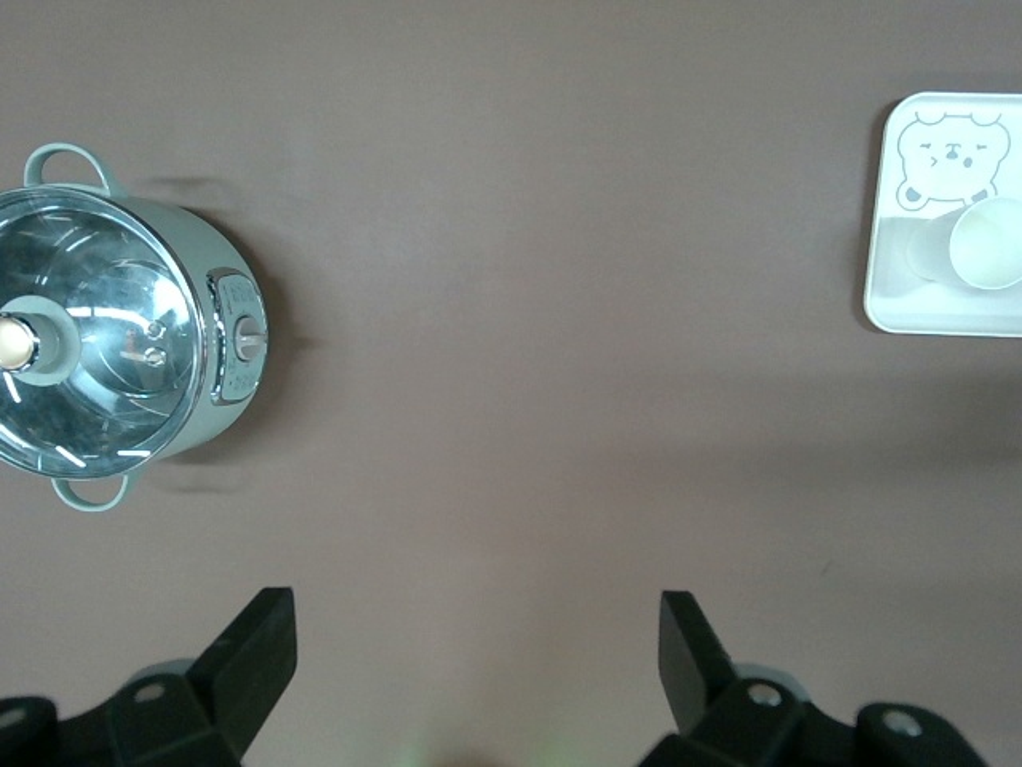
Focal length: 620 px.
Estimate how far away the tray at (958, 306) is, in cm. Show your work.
Real span: about 22.4 cm
Edges: (942, 93), (942, 334)
Span in pixels = 334 - 93 = 241 px
Distance from the camera = focal length * real span / span in pixels = 620 * 22.4 / 241 = 57.6 cm
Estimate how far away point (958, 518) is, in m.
0.638
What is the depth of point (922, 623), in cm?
65.7
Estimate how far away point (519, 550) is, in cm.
66.3
